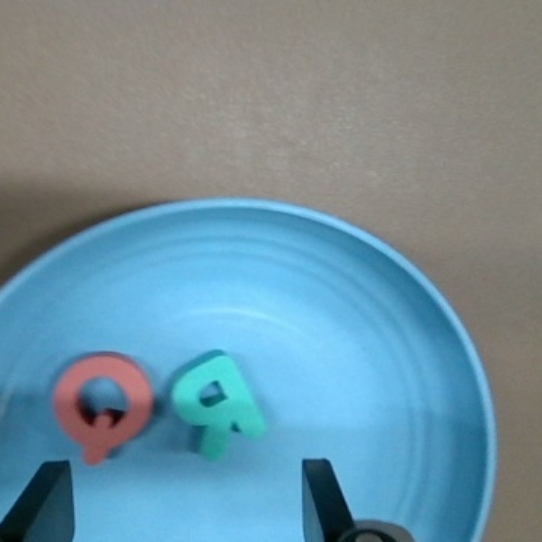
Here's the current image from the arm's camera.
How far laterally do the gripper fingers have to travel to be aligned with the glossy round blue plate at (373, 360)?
right by 2.6 inches
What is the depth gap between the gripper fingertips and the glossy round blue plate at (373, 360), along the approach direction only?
approx. 2.1 inches
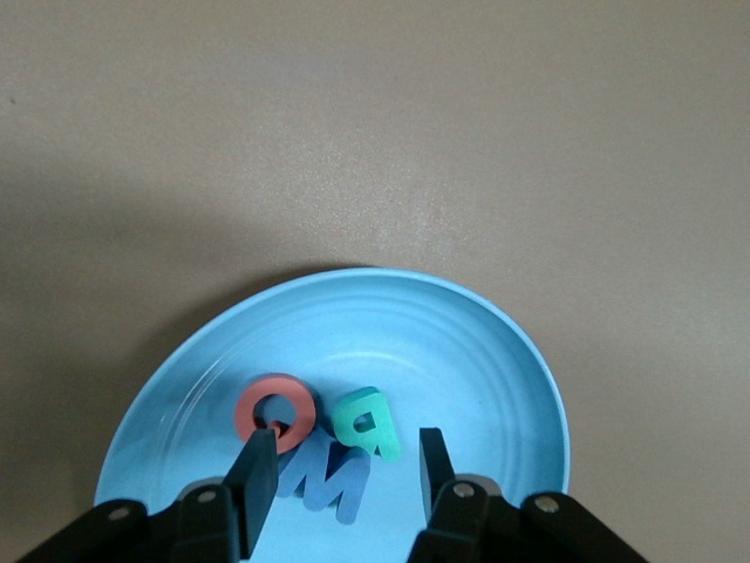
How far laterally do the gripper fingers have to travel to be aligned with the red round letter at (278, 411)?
left by 1.2 inches
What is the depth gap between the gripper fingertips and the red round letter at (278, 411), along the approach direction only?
approx. 0.9 inches
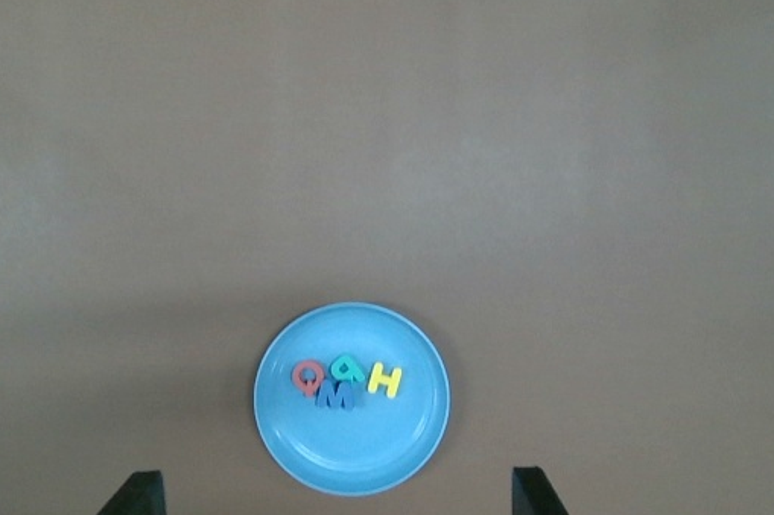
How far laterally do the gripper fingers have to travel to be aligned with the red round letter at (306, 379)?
left by 2.3 inches
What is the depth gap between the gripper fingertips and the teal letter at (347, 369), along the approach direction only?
approx. 17.0 inches
